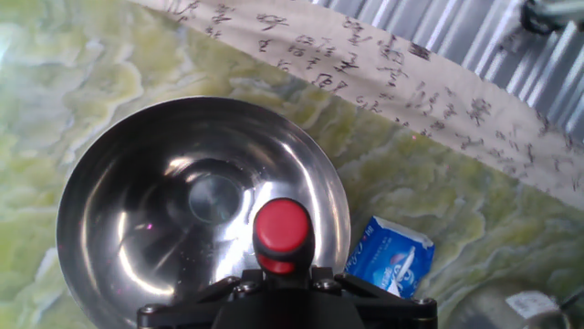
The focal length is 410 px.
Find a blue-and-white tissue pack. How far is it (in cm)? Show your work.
Position in the image: (390, 260)
Edges: (359, 241), (426, 272)
Apparent size = sqrt((426 - 359)^2 + (272 - 241)^2) = 74 px
True size: about 10.3 cm
Depth = focal length * true size / apparent size = 410 * 10.3 / 74 = 57.1 cm
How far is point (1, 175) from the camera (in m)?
0.47
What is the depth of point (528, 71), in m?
0.58
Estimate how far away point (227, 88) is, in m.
0.50
